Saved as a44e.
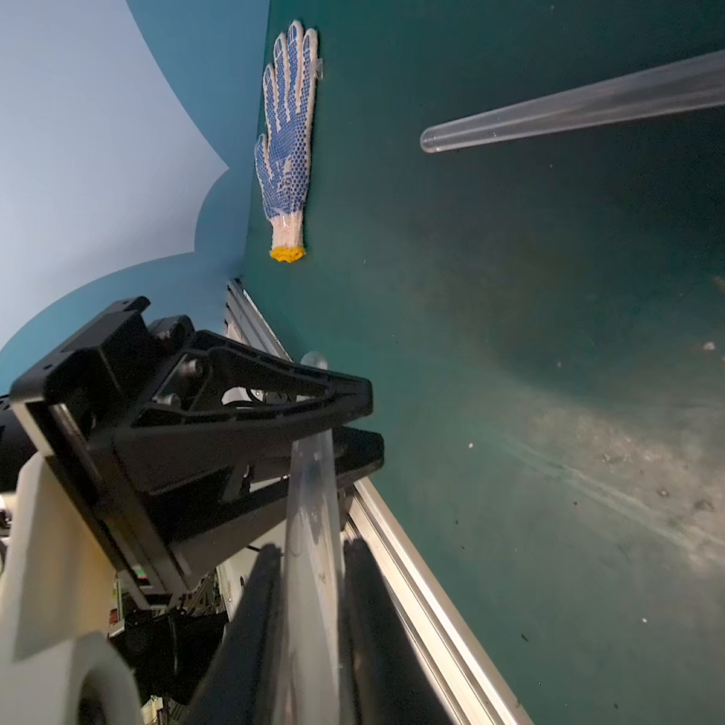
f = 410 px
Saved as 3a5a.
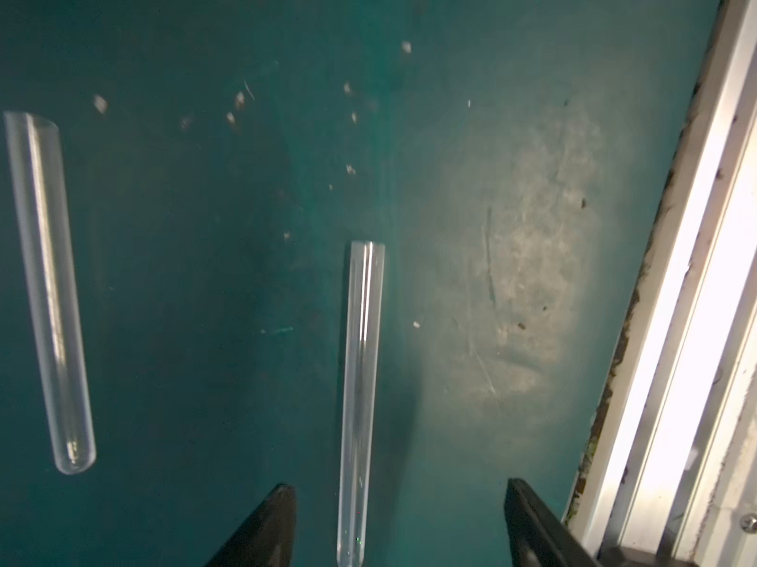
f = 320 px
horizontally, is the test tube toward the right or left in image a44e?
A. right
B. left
A.
